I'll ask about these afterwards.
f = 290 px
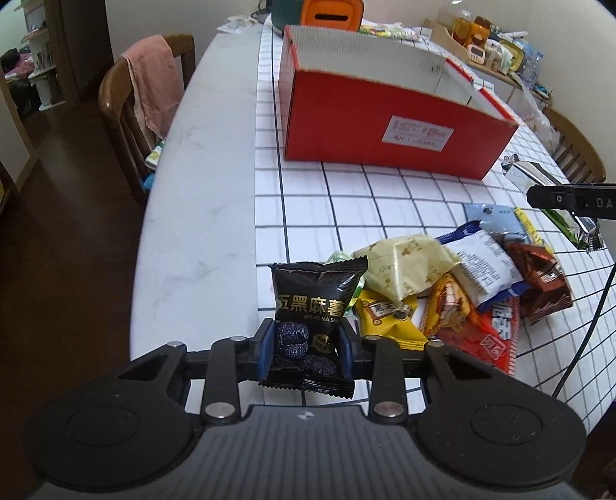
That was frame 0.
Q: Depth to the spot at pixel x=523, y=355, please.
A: about 213 mm
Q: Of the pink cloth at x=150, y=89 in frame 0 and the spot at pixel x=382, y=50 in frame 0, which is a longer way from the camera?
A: the pink cloth at x=150, y=89 in frame 0
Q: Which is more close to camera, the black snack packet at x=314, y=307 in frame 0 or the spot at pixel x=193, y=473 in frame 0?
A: the spot at pixel x=193, y=473 in frame 0
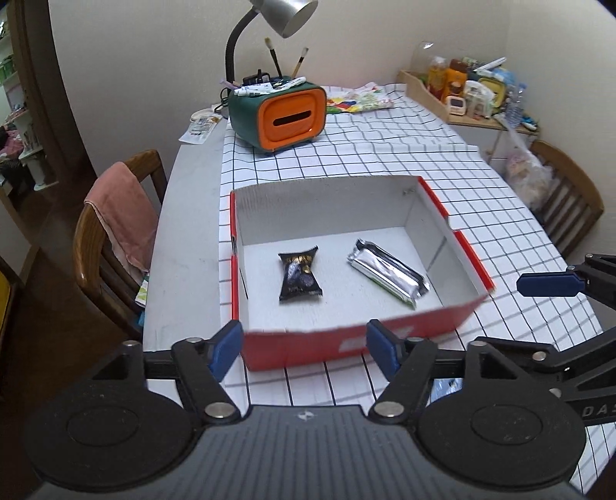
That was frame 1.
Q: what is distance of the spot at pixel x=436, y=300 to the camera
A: about 384 mm
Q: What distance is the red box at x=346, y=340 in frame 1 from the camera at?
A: about 273 mm
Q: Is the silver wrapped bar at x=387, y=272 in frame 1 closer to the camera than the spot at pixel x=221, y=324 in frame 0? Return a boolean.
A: false
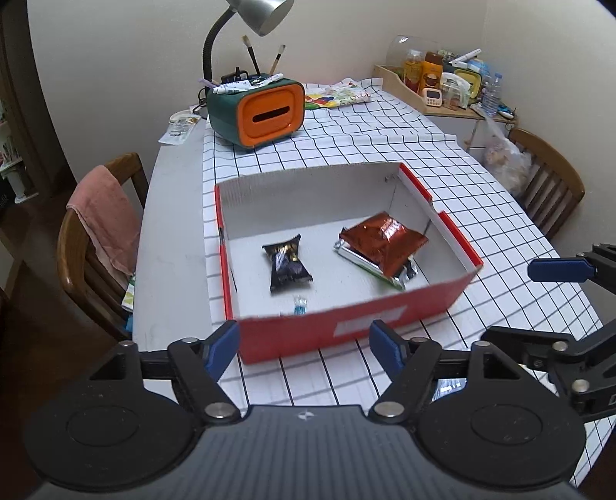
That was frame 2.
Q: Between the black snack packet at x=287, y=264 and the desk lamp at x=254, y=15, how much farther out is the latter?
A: about 134 mm
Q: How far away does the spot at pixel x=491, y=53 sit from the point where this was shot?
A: about 878 mm
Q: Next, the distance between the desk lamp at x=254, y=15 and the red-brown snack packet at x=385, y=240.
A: about 627 mm
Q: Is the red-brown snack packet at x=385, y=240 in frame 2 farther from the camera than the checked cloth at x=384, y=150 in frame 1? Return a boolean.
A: false
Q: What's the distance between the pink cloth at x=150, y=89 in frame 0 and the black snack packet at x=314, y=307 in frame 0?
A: about 665 mm
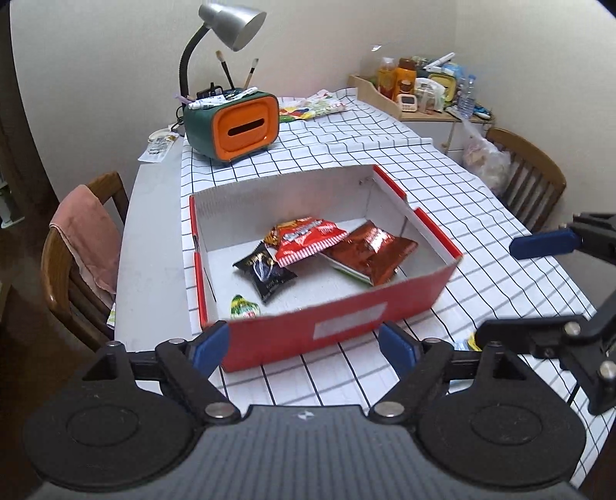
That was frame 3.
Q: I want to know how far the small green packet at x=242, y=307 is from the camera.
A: about 345 mm
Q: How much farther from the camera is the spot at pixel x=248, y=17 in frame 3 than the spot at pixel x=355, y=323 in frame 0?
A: 297 mm
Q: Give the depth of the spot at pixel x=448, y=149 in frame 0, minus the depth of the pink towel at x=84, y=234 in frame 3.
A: -213 mm
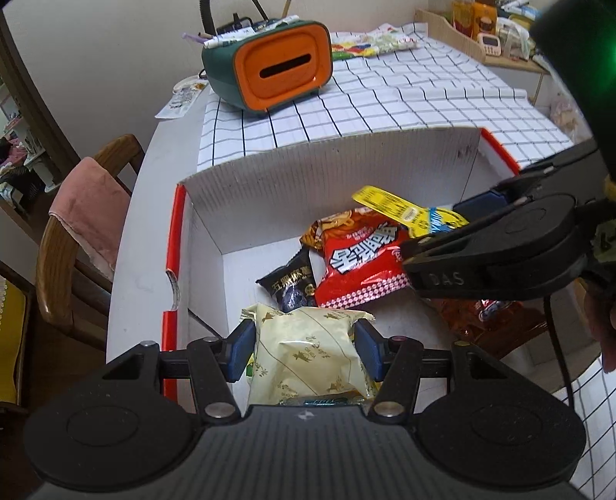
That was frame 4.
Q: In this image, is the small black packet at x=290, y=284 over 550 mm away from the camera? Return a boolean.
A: false
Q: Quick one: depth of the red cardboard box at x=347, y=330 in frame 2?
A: about 297 mm
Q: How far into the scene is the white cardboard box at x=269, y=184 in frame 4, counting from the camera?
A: about 240 mm
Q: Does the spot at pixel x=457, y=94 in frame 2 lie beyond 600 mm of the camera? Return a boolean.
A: true
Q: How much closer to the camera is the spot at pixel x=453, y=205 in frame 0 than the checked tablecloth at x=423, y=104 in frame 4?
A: 120 mm
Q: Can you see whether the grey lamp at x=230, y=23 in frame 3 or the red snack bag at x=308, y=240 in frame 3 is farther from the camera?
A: the grey lamp
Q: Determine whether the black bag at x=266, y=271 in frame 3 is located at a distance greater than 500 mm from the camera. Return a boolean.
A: false
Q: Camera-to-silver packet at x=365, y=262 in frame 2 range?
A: about 399 mm
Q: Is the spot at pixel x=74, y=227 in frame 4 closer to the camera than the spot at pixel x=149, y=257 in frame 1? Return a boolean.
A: true
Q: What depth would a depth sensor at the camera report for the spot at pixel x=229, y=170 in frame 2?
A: about 553 mm
